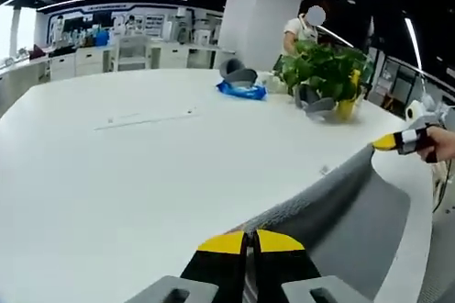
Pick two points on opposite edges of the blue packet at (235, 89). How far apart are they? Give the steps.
Physical size ≈ 17.7 cm
Edges: (217, 86), (265, 94)
Size in the image = √((265 - 217)² + (94 - 86)²) = 49 px
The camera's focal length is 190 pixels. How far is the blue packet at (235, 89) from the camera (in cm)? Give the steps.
Depth = focal length · physical size / size in the image = 190 · 17.7 / 49 = 68.6 cm
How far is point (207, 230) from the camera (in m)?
0.198
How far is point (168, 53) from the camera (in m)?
2.232
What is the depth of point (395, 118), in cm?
120.5
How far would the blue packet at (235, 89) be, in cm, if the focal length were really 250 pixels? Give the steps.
Depth = focal length · physical size / size in the image = 250 · 17.7 / 49 = 90.3 cm
